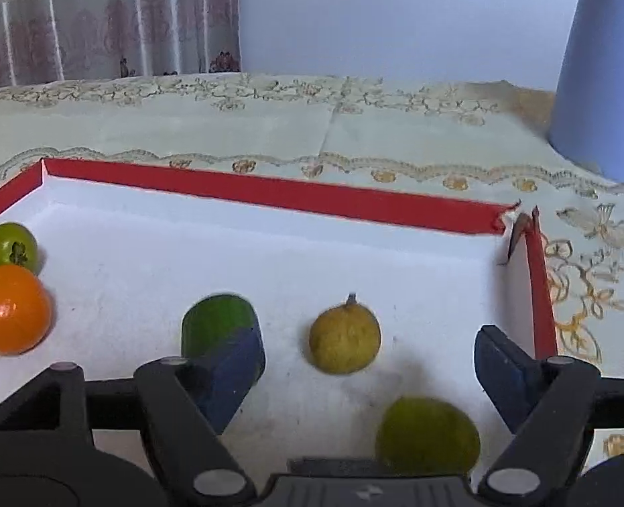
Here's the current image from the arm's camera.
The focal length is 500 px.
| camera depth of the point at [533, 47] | 88.9 cm. |
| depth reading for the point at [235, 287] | 25.2 cm. |
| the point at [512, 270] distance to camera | 24.3 cm. |
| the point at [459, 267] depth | 25.8 cm. |
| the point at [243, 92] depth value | 52.4 cm. |
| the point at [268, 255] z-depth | 27.3 cm. |
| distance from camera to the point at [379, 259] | 26.6 cm. |
